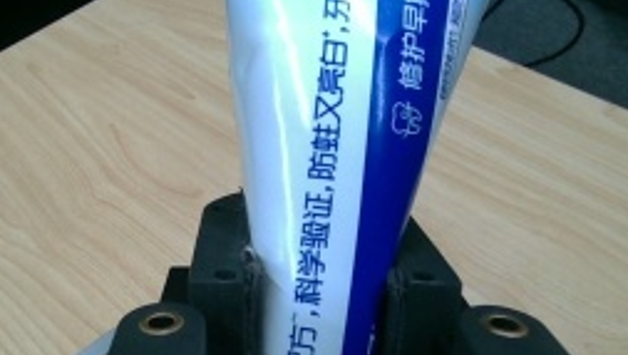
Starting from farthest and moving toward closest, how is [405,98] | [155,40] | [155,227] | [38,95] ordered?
[155,40] → [38,95] → [155,227] → [405,98]

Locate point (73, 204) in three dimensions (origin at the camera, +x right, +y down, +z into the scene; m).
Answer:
(-0.152, 0.017, 0.326)

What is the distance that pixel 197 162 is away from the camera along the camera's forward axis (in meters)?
0.349

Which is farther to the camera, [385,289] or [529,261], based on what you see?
[529,261]

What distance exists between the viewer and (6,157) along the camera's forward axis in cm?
35.3

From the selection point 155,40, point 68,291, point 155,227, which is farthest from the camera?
point 155,40

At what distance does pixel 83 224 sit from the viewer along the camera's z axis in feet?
1.033

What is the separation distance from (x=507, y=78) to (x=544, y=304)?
7.06 inches

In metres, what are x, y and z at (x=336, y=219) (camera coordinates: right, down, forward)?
(0.003, 0.006, 0.077)

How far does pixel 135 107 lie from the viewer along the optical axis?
385 mm

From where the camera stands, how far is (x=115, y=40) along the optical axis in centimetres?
44.1

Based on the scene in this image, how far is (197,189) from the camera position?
0.334 meters

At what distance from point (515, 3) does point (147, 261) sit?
1.590 meters

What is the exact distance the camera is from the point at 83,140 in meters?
0.364

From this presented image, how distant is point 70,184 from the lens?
33.6 cm

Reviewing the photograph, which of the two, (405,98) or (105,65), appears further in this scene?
(105,65)

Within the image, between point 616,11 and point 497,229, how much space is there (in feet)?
5.094

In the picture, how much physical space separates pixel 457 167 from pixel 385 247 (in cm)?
27.9

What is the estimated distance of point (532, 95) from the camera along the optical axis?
15.35 inches

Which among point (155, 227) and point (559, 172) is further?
point (559, 172)

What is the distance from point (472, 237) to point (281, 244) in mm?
253

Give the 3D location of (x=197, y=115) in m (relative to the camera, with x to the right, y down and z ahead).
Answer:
(-0.083, -0.044, 0.380)

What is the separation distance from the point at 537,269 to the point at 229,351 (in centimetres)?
25.9
